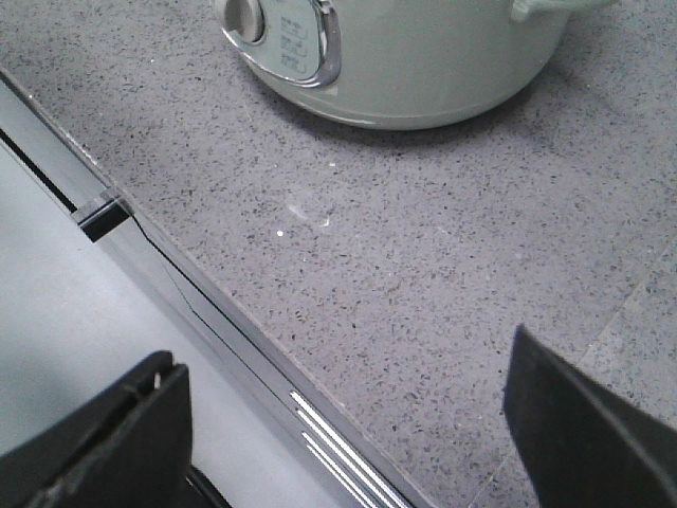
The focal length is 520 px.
Of the pair the surface at (227,30) and the surface at (47,69), the one farther out is the surface at (47,69).
Of the surface at (403,132) and the surface at (458,376), nearest the camera position is the surface at (458,376).
The surface at (87,481) appears at a camera distance of 7 centimetres.
The pot at (424,54) is at a depth of 29 centimetres.
Measured from the camera, the surface at (575,339) is 29 centimetres away.
